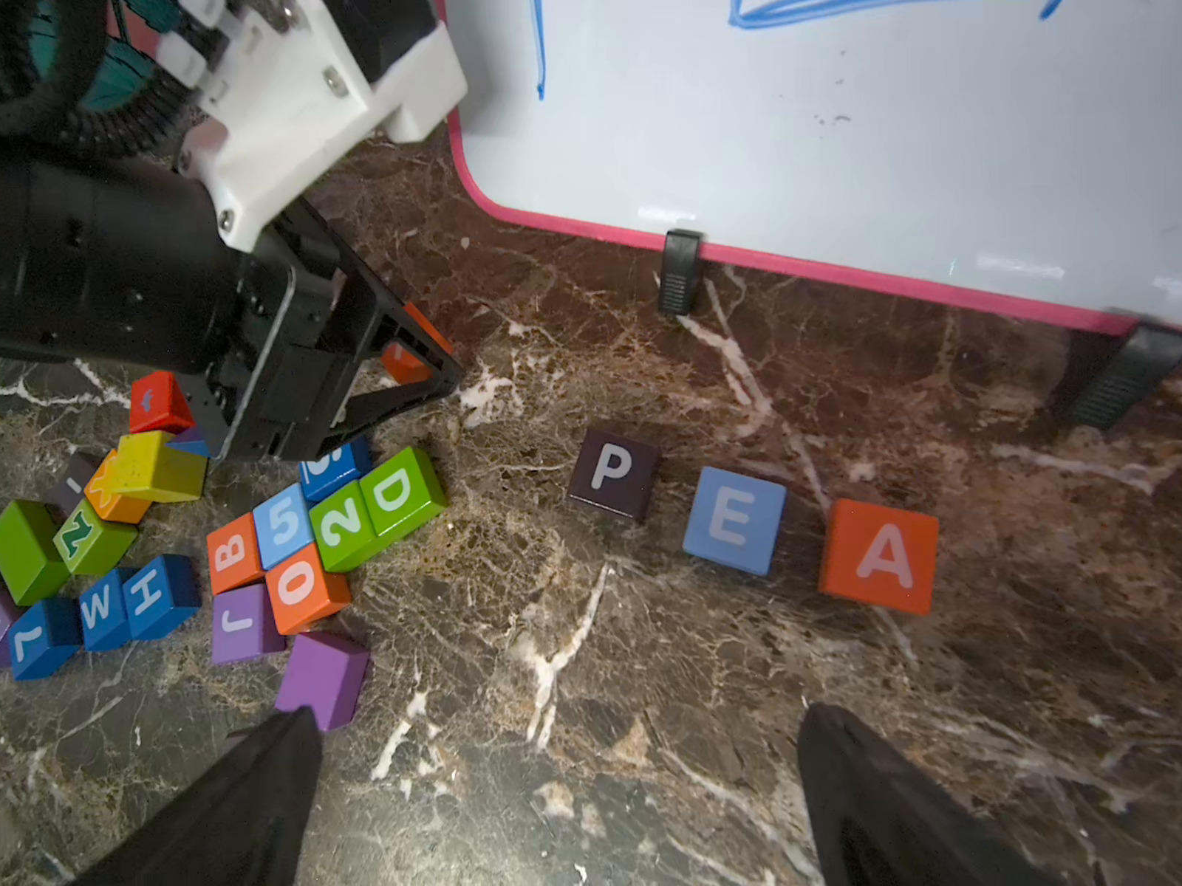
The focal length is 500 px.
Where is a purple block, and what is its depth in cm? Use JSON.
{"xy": [328, 662], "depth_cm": 21.3}
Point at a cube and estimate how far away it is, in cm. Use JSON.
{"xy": [32, 567], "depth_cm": 28.4}
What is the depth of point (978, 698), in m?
0.158
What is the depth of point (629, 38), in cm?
16.7
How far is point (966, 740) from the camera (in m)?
0.156
